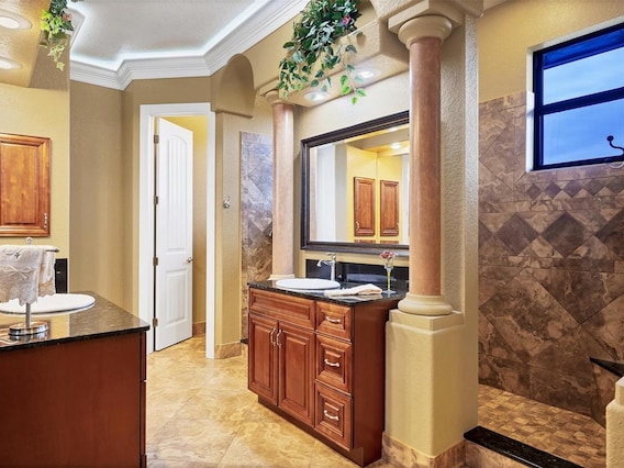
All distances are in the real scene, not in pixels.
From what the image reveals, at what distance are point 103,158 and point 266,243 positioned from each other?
1.91 meters

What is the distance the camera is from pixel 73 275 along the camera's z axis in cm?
405

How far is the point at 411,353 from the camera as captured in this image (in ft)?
6.97

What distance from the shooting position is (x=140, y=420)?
1727mm

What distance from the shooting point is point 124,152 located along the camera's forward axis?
14.1 feet

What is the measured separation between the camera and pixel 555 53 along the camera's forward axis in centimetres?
291

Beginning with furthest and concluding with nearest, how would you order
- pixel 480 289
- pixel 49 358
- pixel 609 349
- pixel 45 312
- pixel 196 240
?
1. pixel 196 240
2. pixel 480 289
3. pixel 609 349
4. pixel 45 312
5. pixel 49 358

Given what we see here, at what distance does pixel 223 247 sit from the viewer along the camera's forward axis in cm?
392

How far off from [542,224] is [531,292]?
49 cm

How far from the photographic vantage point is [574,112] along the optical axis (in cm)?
284

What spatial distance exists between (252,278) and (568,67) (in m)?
3.14

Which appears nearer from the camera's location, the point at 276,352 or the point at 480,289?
the point at 276,352

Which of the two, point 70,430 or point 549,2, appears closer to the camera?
point 70,430

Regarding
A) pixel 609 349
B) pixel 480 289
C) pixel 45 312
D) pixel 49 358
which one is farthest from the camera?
pixel 480 289

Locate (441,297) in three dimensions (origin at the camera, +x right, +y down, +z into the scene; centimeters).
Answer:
(68, 33, 214)

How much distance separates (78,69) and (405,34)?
3433mm

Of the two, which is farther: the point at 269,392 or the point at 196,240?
the point at 196,240

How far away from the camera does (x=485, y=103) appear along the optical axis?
3.13 metres

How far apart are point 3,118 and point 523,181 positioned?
375cm

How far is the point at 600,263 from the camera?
2.60 metres

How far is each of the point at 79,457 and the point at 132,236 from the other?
2907mm

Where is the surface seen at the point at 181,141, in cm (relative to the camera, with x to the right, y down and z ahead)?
(-144, -103, 450)

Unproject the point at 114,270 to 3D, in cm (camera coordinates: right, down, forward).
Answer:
(-209, 39, 431)
